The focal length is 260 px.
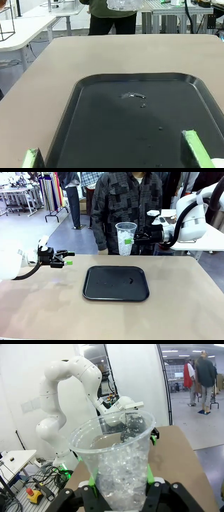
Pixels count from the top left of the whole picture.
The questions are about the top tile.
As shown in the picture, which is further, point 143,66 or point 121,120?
point 143,66

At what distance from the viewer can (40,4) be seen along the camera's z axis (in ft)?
11.09

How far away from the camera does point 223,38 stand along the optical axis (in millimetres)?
2451

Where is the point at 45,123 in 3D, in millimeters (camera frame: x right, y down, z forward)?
(-112, 68, 423)

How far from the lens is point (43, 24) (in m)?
1.14

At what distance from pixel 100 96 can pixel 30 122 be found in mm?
148

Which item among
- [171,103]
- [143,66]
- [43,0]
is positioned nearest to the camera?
[171,103]

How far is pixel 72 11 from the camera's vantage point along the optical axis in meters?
2.34

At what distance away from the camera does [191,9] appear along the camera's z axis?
7.083 feet

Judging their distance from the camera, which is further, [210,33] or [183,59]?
[210,33]

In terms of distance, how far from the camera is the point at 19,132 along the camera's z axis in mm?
403

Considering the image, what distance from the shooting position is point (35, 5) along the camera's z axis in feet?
11.12

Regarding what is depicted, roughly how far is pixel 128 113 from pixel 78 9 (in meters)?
2.13

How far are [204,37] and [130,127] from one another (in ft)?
1.85

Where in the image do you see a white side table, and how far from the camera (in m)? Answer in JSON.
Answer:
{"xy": [20, 30], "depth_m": 1.045}

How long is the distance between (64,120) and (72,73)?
8.49 inches

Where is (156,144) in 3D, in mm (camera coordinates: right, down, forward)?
(65, 88, 365)

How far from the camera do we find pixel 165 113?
43.6 cm
